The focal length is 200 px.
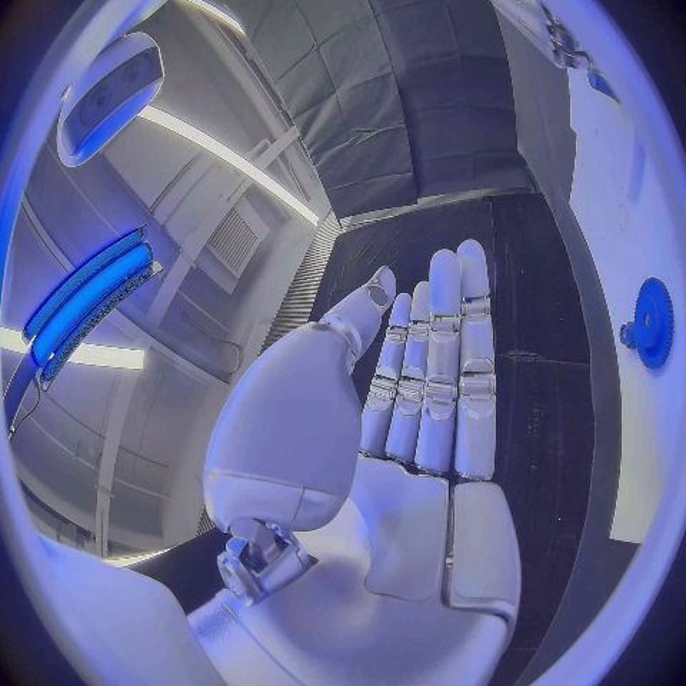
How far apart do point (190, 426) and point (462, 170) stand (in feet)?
7.530

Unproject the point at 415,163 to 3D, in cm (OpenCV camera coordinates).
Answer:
(39.0, -83.3, 90.0)

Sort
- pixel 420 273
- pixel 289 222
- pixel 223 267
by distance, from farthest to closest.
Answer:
pixel 289 222 > pixel 223 267 > pixel 420 273

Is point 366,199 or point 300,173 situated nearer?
point 366,199

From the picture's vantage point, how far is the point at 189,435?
45.05 inches

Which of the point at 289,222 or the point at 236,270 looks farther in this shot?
the point at 289,222

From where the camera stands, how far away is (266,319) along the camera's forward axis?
62.39 inches

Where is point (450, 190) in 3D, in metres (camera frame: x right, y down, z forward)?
(0.624, -0.742, 0.941)

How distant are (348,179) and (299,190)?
1357 millimetres

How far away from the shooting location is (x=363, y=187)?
1070 mm

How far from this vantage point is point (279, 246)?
174.7cm

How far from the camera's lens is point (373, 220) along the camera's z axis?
1.186 m

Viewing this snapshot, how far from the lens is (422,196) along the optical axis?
1037mm

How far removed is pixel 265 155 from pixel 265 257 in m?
0.832

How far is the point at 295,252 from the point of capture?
1.828 m

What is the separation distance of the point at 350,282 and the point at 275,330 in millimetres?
576

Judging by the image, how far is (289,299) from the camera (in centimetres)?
129.4

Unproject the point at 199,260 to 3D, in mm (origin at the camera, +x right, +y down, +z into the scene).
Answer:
(-1179, -533, 1233)

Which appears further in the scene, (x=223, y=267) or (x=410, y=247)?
(x=223, y=267)

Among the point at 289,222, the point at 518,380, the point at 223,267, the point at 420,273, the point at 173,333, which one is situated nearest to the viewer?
the point at 518,380

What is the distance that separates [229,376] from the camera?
1.411 m

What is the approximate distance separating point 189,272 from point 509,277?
1999mm

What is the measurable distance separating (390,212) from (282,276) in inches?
43.23
